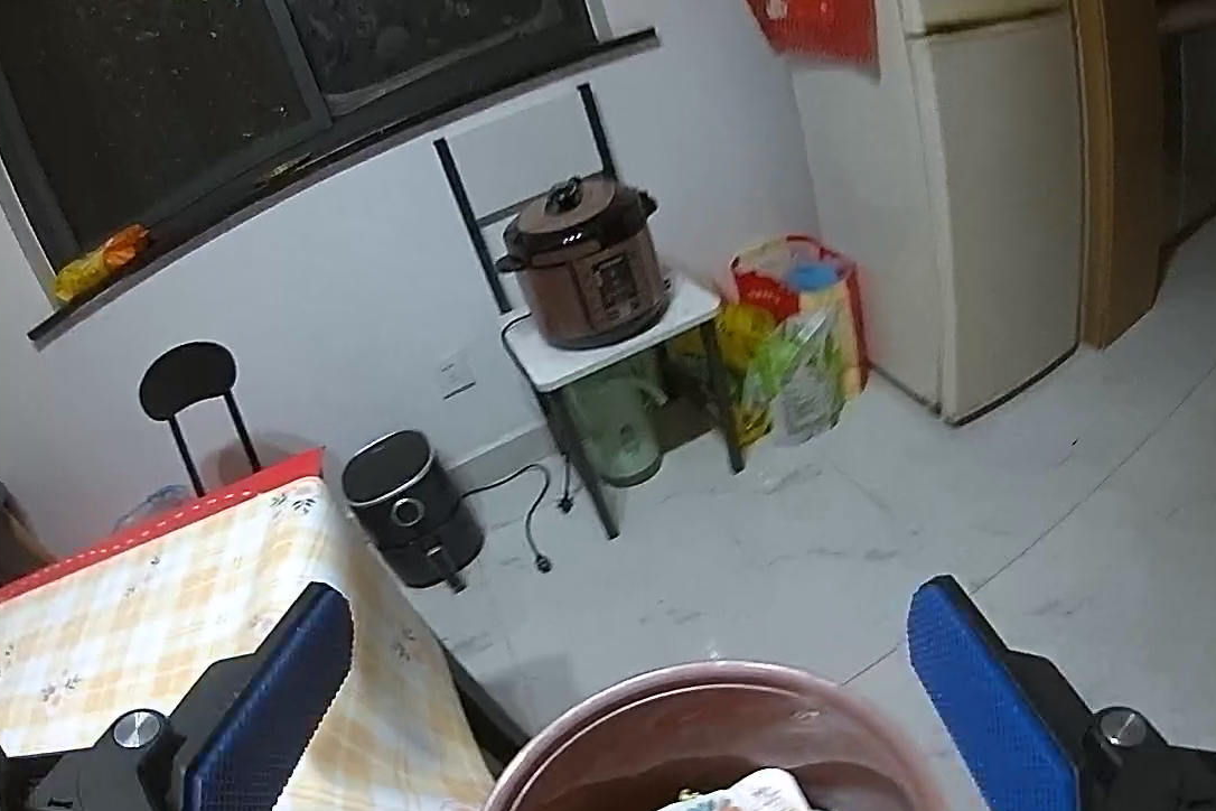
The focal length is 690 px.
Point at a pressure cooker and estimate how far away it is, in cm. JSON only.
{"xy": [581, 245], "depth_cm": 118.2}
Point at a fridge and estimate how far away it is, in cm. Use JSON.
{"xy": [948, 155], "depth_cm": 110.0}
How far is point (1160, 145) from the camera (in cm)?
127.4
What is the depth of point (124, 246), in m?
1.187
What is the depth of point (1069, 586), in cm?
102.7
